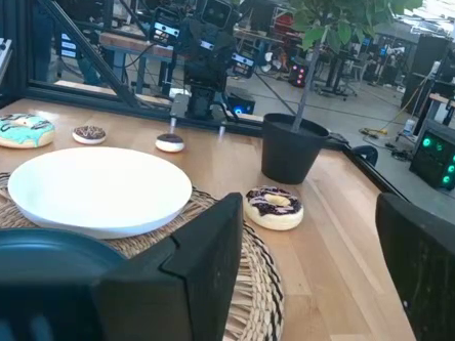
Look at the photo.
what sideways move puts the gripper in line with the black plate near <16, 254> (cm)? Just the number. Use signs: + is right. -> -22.1
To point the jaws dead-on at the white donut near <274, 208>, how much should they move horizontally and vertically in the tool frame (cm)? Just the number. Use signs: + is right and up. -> [-0.9, -16.3]
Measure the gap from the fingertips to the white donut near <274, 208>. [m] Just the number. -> 0.337
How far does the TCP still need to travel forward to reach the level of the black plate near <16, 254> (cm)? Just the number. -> 13.0
